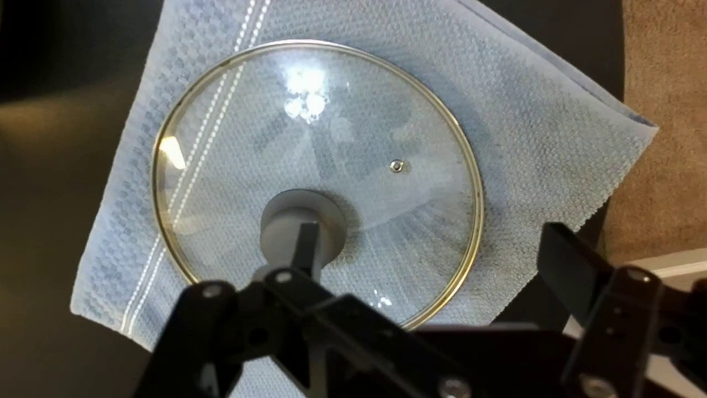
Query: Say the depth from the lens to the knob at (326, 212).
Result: 28.6 cm
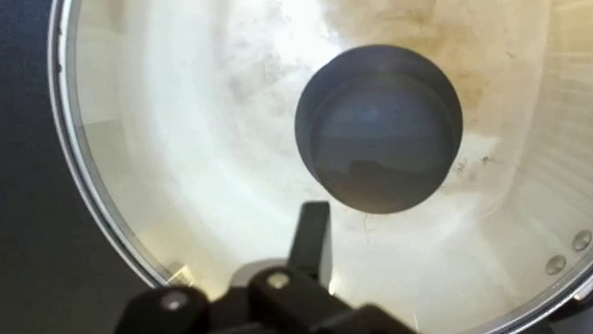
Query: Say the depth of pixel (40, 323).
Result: 39.3 cm
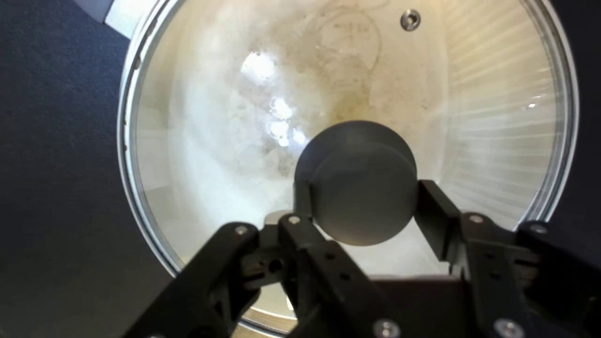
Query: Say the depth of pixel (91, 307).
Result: 33.0 cm
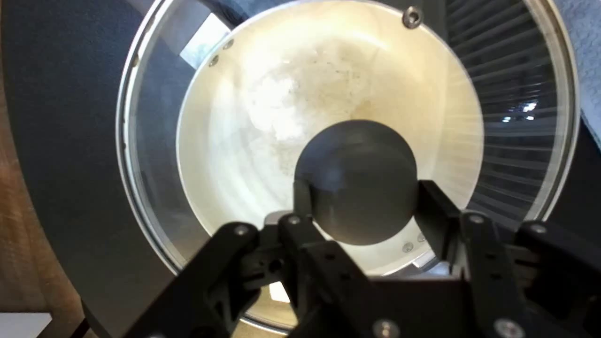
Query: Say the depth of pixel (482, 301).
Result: 7.8 cm
